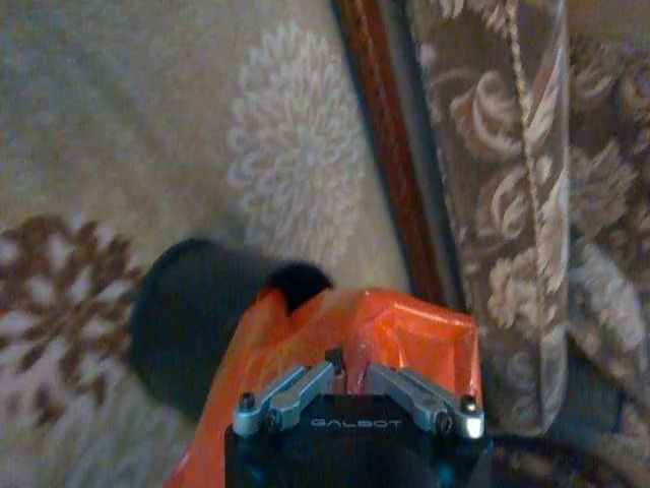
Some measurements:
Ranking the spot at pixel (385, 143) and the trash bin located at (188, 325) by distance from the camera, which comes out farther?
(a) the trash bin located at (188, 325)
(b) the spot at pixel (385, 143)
(b)
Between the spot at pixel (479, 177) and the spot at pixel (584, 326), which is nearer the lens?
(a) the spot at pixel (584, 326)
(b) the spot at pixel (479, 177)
(b)
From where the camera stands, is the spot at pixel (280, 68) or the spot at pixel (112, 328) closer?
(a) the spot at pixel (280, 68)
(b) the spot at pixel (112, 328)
(b)
